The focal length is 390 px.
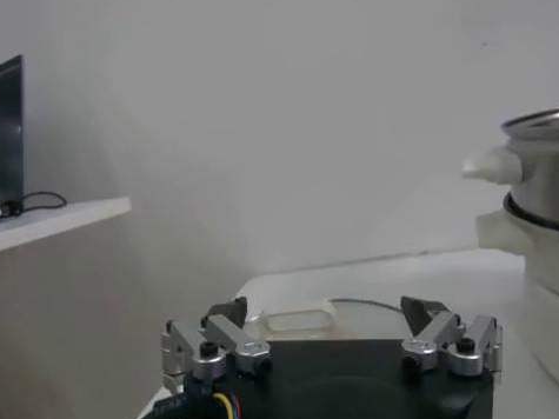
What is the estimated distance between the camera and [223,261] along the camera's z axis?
76.8 centimetres

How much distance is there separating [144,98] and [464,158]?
577 mm

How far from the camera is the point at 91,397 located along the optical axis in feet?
3.09

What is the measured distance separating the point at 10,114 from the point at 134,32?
0.814 ft

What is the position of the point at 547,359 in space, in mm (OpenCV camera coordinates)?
(216, 121, 293)

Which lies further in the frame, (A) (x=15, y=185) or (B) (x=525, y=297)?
(A) (x=15, y=185)

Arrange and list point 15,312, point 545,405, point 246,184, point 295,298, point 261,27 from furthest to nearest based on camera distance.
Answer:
point 15,312
point 246,184
point 261,27
point 295,298
point 545,405

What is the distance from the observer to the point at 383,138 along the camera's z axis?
639 millimetres

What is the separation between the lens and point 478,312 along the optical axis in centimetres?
44.9

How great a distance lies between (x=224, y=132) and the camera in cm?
70.8

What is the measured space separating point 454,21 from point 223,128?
0.42 metres

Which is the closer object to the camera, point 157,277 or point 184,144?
point 184,144

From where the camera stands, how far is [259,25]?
65.1 cm

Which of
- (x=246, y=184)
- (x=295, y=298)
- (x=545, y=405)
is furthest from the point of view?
(x=246, y=184)

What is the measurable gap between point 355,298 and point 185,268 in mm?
384

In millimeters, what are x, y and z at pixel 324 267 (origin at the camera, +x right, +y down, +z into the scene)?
(84, 108, 713)

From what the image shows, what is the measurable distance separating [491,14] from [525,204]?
41.7 cm

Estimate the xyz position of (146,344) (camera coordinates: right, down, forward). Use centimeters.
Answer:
(-29.1, 29.6, 86.4)

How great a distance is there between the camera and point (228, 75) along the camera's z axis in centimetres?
68.2

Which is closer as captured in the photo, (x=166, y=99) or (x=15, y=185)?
(x=15, y=185)

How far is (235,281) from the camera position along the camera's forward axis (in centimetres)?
77.1

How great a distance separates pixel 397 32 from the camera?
1.963 feet

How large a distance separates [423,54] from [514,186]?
1.225 feet
